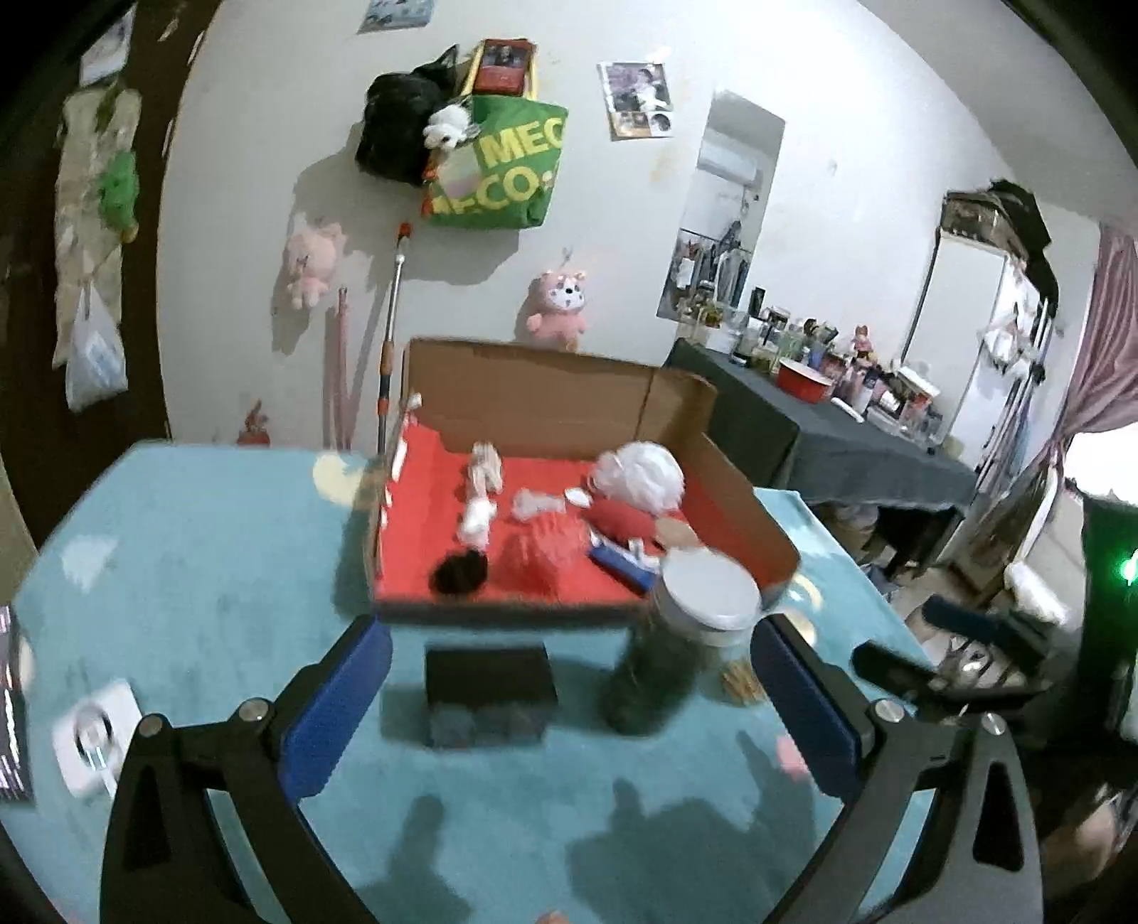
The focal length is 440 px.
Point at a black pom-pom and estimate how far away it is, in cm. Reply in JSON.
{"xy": [461, 573], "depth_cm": 30.7}
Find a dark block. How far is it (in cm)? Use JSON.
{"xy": [489, 676], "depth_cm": 20.6}
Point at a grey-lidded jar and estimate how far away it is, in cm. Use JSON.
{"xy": [683, 640], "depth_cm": 20.3}
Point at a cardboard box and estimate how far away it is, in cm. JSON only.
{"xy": [541, 384], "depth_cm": 47.8}
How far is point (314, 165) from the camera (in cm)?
81.6
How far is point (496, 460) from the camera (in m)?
0.443
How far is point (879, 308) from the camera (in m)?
1.412
